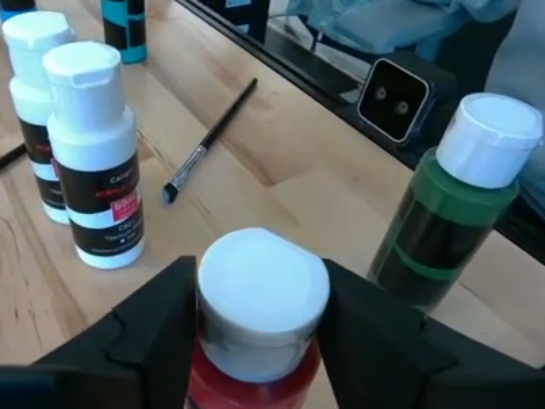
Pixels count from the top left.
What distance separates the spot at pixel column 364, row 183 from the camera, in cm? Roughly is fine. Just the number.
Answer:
28
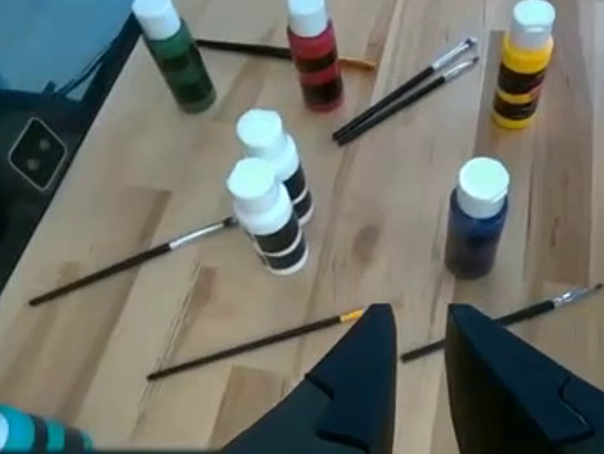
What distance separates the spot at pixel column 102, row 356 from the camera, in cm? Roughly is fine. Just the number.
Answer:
39
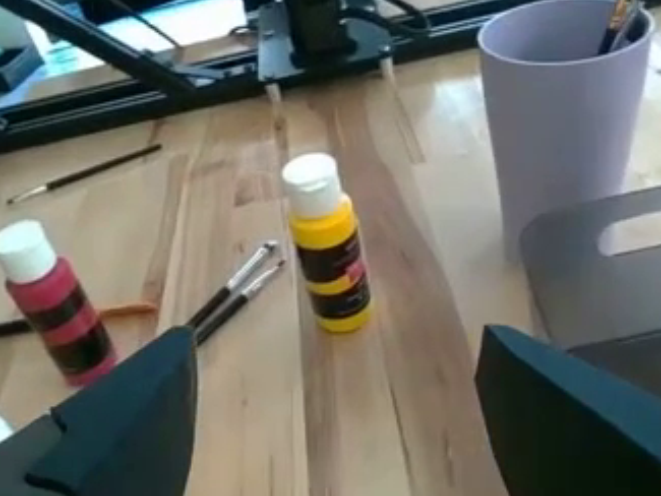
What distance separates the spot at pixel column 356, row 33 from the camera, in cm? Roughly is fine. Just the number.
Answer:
61
